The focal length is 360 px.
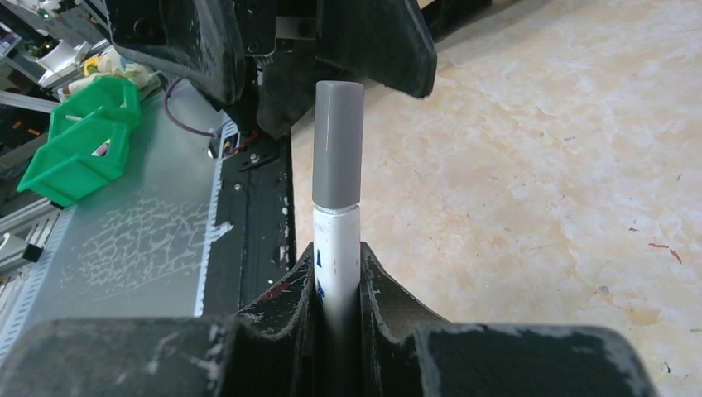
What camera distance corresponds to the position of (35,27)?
1132 mm

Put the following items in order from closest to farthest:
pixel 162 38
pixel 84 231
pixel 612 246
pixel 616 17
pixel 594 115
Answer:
pixel 162 38
pixel 612 246
pixel 594 115
pixel 616 17
pixel 84 231

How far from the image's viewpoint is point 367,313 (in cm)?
8.4

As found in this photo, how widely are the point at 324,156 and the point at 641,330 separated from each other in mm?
286

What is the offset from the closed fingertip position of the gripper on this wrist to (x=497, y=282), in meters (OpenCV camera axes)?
(0.129, 0.049, 0.157)

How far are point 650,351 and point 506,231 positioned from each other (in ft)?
0.423

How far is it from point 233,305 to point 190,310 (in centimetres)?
6.5

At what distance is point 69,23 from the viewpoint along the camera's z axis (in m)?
1.164

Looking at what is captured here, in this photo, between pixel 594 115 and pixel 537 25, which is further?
pixel 537 25

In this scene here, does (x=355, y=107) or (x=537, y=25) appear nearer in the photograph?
(x=355, y=107)

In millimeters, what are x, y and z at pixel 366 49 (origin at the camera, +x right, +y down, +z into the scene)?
(5, -52, 121)

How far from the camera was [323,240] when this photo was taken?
0.089 m

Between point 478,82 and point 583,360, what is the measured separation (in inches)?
18.23

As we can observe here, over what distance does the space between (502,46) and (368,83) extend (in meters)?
0.187

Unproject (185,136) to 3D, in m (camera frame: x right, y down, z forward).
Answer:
(-0.309, -0.121, 0.663)

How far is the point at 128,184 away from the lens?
25.49 inches

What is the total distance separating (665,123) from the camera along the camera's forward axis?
12.63 inches

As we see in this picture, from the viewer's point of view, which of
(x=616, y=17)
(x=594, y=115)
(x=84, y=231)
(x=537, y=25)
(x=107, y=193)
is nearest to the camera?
(x=594, y=115)

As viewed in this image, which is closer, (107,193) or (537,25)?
(537,25)

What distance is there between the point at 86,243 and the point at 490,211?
0.637 meters

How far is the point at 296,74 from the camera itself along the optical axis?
0.474 metres

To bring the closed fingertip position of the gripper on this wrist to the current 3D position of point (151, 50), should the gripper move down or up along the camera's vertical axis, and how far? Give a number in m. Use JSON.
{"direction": "up", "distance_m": 0.071}

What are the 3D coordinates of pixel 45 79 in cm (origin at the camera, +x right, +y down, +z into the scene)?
(-99.8, -39.7, 115.7)

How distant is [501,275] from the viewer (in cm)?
30.8

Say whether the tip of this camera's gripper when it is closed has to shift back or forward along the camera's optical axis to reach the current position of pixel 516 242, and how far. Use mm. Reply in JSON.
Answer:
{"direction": "forward", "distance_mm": 169}

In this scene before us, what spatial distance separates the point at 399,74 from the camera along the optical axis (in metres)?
0.110

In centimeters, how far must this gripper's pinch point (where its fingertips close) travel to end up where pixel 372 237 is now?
23.7
